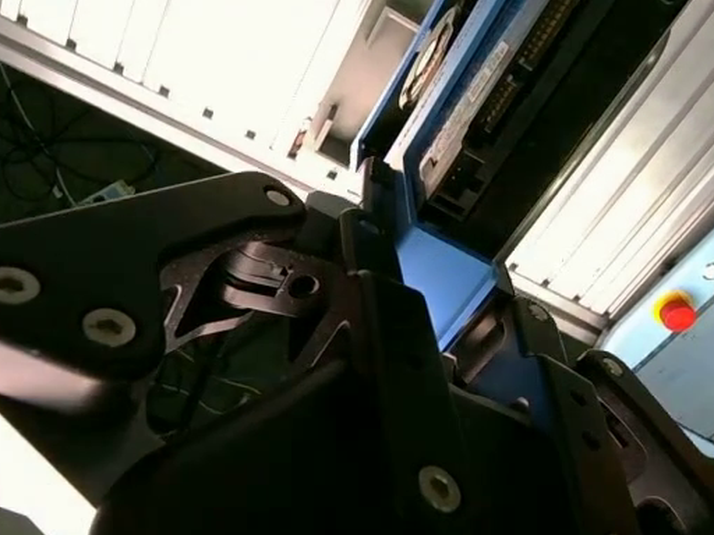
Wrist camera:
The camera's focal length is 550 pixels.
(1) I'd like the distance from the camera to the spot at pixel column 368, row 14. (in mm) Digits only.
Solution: 429
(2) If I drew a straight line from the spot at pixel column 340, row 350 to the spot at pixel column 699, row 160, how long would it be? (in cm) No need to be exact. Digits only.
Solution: 51
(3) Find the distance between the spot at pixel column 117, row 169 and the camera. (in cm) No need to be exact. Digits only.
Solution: 138
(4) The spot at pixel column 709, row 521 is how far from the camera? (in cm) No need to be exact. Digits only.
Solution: 9
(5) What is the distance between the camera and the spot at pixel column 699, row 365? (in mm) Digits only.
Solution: 548
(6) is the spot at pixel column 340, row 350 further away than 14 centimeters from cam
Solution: no
